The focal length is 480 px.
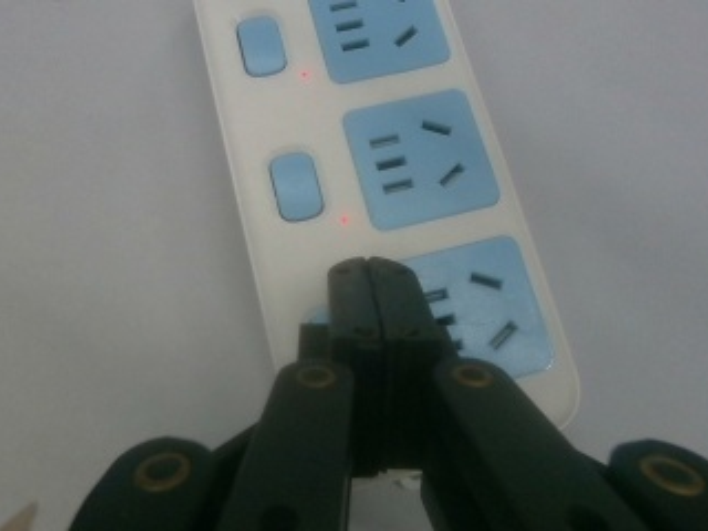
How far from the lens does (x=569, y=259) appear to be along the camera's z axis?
0.157 metres

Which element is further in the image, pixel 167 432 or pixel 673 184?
pixel 673 184

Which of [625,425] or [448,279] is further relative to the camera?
[625,425]

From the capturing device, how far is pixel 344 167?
0.124 metres

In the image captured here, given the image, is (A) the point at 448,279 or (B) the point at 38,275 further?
(B) the point at 38,275

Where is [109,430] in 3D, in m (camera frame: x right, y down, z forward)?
(-0.071, 0.048, 0.134)

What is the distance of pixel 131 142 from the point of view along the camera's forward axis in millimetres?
152

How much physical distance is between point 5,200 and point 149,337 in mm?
65

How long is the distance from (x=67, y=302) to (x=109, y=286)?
13mm

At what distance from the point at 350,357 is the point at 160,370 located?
0.280 feet

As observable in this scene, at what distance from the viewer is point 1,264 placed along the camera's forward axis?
0.140m

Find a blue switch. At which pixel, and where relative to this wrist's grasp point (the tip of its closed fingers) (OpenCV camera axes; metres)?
(293, 182), offset (-0.017, -0.028, 0.009)

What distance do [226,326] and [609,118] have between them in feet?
0.475

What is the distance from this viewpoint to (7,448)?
131 mm

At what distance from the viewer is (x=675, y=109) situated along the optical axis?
0.562 ft

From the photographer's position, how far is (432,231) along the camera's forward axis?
0.122 metres

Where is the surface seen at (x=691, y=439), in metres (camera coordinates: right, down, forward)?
(0.100, 0.052, 0.149)

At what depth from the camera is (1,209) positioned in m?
0.144
